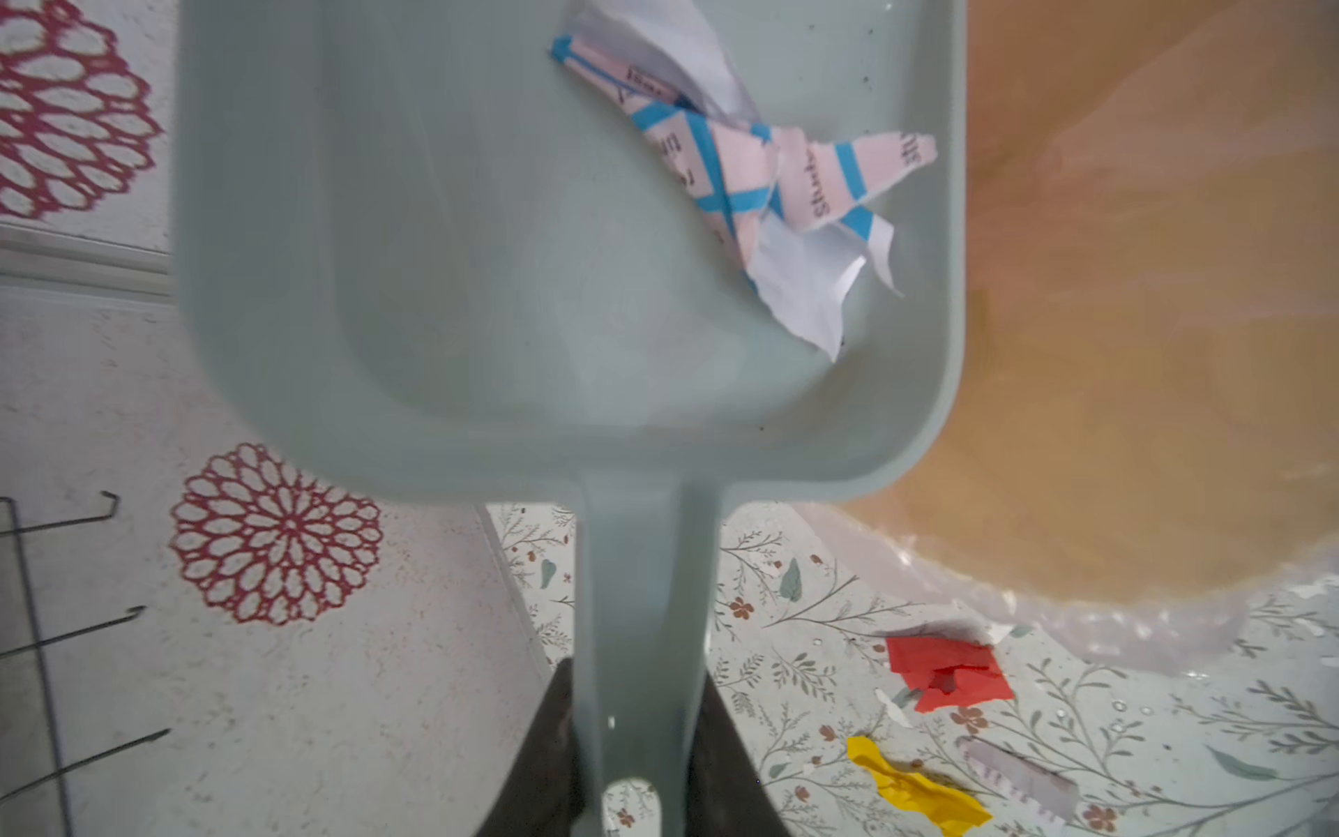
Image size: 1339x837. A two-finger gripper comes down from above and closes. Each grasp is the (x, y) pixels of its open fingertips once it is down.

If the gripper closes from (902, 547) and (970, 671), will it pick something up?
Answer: No

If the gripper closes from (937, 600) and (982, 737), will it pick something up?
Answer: Yes

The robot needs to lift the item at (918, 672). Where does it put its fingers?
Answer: [[914, 614], [973, 719]]

